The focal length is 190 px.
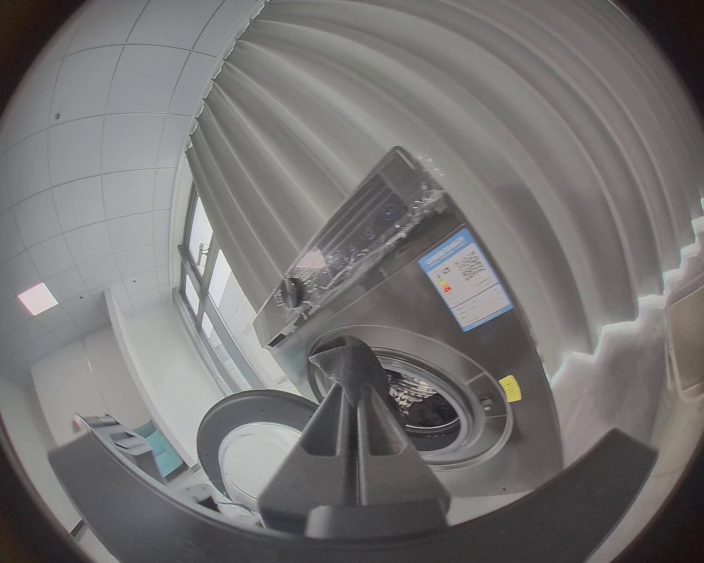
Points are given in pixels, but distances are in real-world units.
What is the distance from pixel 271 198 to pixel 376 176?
0.848 metres

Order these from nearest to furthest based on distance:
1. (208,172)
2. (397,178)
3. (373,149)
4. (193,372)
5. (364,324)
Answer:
(397,178)
(364,324)
(373,149)
(208,172)
(193,372)

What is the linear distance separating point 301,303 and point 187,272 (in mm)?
3017

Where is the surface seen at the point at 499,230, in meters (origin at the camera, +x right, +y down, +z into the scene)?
(0.450, -0.157, 0.487)

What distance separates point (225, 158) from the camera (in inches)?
38.66

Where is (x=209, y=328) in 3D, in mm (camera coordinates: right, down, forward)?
(-2474, 827, 2769)

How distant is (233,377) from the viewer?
2823 mm

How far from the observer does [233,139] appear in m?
0.909

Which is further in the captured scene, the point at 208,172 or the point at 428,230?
the point at 208,172

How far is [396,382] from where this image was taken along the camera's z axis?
0.678 metres

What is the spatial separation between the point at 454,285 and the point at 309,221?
0.755 metres

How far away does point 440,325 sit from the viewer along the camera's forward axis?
0.754ft

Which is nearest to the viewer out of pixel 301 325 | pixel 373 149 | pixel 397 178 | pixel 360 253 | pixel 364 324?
pixel 397 178

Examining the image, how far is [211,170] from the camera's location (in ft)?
3.547

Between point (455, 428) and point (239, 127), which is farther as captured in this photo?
point (239, 127)

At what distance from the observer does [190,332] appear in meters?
2.842

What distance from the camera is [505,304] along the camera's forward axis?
18.0 centimetres

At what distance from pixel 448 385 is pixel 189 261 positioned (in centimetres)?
331.2

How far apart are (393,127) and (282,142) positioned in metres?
0.603

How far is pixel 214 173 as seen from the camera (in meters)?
1.070

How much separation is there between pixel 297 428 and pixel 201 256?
2373mm

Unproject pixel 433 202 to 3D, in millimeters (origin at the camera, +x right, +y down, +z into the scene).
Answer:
(84, -82, 181)
